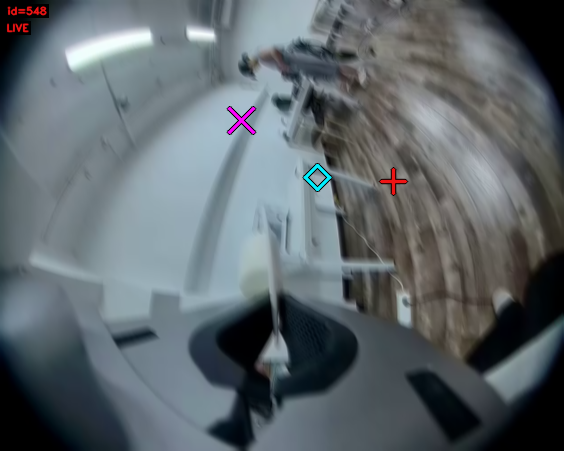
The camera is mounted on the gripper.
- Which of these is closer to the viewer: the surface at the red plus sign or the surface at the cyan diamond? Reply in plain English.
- The surface at the red plus sign is closer.
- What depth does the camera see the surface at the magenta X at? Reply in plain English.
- Somewhere near 1.80 m.
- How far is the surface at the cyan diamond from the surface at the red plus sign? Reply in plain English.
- That's roughly 0.99 m.
